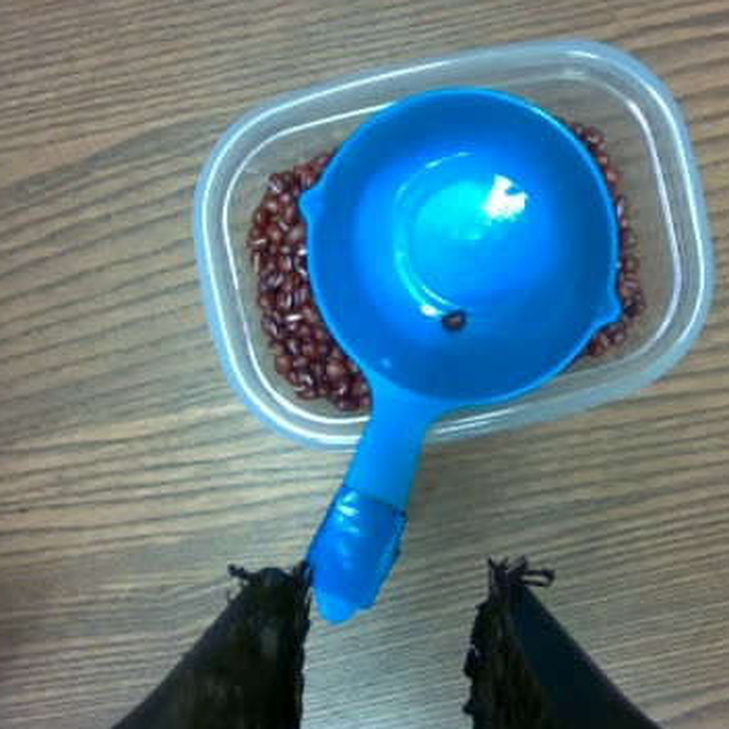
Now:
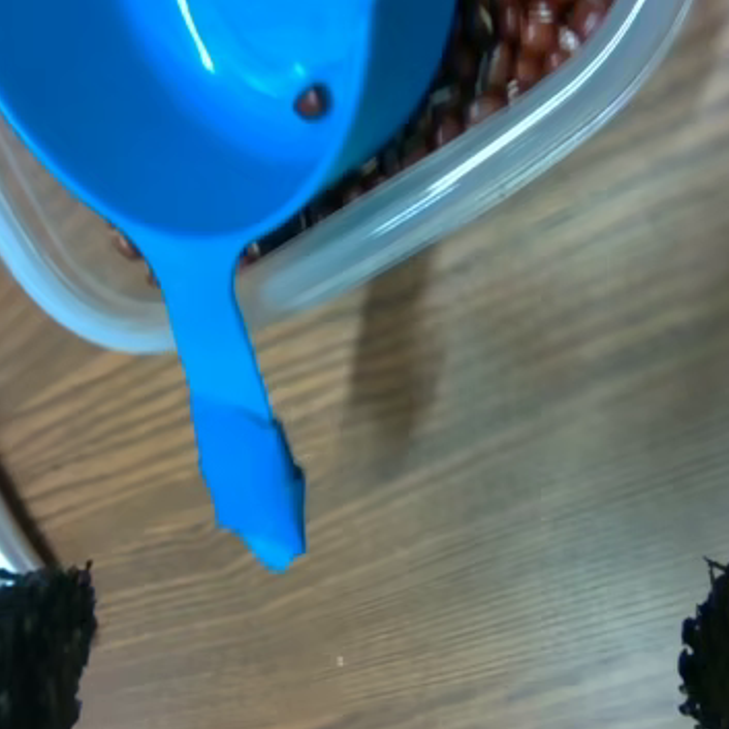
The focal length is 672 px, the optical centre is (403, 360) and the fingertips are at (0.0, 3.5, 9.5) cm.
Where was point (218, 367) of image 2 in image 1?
[385, 469]
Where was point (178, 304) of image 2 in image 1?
[379, 426]
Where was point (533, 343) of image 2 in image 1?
[496, 493]
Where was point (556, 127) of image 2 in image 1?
[607, 393]
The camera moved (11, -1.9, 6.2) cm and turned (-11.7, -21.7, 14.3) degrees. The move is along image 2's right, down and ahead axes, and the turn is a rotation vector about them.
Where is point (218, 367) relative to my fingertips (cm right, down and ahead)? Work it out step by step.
Match in image 1: (385, 469)
Lens distortion: small
With the camera's turn undone = (385, 469) rotated by (11.7, 21.7, -14.3) degrees = (659, 301)
Disparity in x = 659 - 218 = 441 px
Pixels from centre = 659 - 403 = 256 px
Depth = (focal length * move right - pixels from centre * move ahead) / disparity = (672 * 11 - 256 * 6.2) / 441 = (7392 - 1587.2) / 441 = 5804.8 / 441 = 13.2 cm
Right of the camera = (x - centre x) * depth / focal length = (218 - 403) * 13.2 / 672 = -3.6 cm
Down from the camera = (y - centre y) * depth / focal length = (367 - 360) * 13.2 / 672 = 0.1 cm
Offset = (right, down, depth) - fingertips = (-3.6, 0.1, 13.2) - (0.0, 3.5, 9.5) = (-3.6, -3.4, 3.7) cm
Between the fingers? no
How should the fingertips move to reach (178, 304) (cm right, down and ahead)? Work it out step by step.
Match in image 1: (379, 426)
Lens distortion: small
With the camera's turn undone = (379, 426) rotated by (11.7, 21.7, -14.3) degrees = (642, 258)
Disparity in x = 642 - 178 = 464 px
Pixels from centre = 642 - 403 = 239 px
Depth = (focal length * move right - pixels from centre * move ahead) / disparity = (672 * 11 - 239 * 6.2) / 464 = (7392 - 1481.8) / 464 = 5910.2 / 464 = 12.7 cm
Right of the camera = (x - centre x) * depth / focal length = (178 - 403) * 12.7 / 672 = -4.3 cm
Down from the camera = (y - centre y) * depth / focal length = (304 - 360) * 12.7 / 672 = -1.1 cm
Offset = (right, down, depth) - fingertips = (-4.3, -1.1, 12.7) - (0.0, 3.5, 9.5) = (-4.3, -4.6, 3.2) cm
Between the fingers? no
